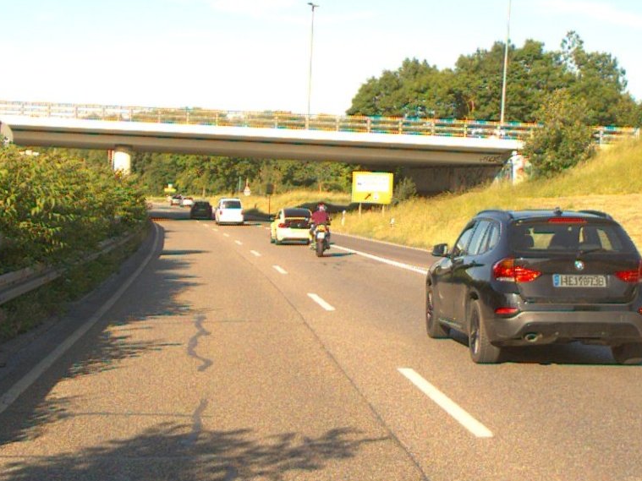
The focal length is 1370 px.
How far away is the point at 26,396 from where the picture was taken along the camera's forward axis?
439 inches

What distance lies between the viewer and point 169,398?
11.1 metres

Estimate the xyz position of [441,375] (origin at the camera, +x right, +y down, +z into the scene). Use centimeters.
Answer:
(113, 121, 1294)

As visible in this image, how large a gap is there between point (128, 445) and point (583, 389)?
4744 mm

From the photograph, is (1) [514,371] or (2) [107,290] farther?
(2) [107,290]

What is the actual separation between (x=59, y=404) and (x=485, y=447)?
358cm

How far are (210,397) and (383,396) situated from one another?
1.46 metres

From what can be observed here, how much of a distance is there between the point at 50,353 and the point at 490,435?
642 cm

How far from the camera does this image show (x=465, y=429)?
978cm

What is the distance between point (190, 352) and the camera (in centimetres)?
1472

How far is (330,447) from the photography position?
8896mm

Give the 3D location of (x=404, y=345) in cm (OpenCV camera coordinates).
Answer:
(95, 114, 1568)

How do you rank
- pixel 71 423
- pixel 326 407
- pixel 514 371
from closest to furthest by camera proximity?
pixel 71 423 < pixel 326 407 < pixel 514 371

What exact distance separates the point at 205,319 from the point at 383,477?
1125 cm

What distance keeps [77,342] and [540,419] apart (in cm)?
687

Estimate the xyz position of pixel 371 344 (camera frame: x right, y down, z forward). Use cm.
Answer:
(58, 114, 1584)

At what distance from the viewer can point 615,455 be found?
28.8 ft

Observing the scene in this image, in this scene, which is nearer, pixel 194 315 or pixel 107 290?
pixel 194 315

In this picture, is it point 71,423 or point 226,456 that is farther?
point 71,423

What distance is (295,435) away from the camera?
933 cm

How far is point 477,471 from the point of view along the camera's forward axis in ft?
26.8

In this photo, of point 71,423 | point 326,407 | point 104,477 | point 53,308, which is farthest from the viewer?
point 53,308

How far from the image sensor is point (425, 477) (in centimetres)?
802
